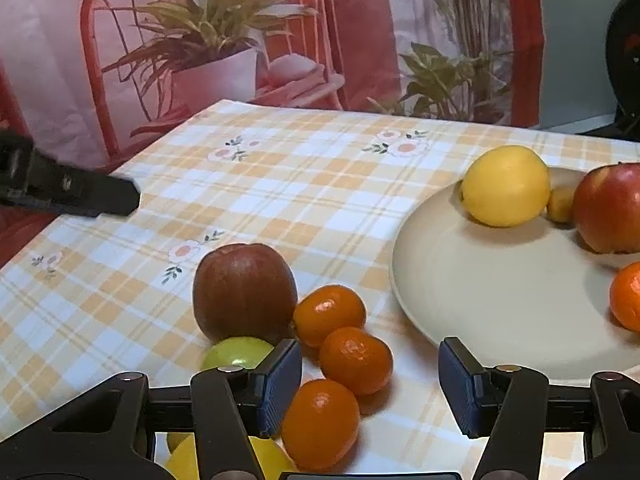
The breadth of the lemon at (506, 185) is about 0.06 meters.
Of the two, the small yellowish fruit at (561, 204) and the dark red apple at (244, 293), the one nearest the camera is the dark red apple.
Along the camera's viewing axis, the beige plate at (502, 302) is 0.27 meters out.
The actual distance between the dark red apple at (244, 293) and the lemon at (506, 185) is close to 0.18 meters.
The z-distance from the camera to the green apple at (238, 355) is 0.21 meters.
